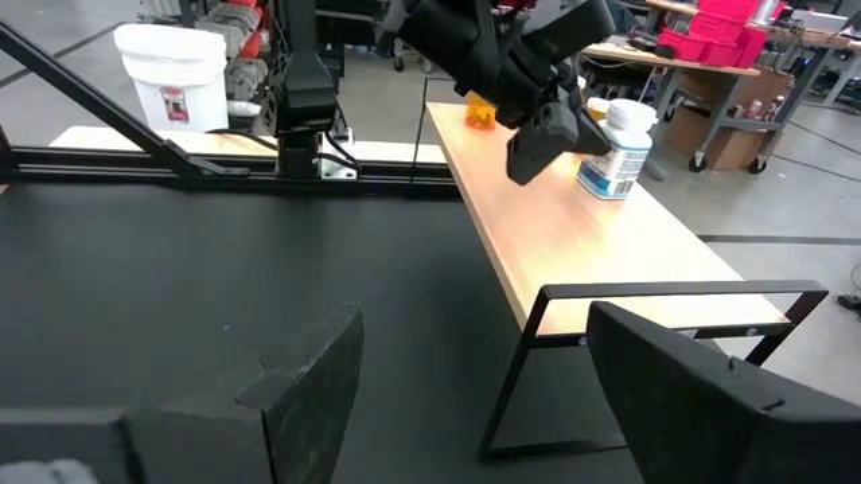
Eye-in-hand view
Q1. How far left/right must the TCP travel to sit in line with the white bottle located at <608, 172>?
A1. right: 15.1 centimeters

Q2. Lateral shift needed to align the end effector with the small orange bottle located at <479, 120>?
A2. right: 4.4 centimeters

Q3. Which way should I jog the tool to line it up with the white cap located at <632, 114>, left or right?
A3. right

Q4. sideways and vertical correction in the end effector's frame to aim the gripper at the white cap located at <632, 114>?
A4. right: 16.5 centimeters, up: 2.8 centimeters

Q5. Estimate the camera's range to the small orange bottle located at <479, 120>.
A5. about 51.2 centimeters

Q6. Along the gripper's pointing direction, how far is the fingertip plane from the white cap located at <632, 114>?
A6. about 30.0 centimeters

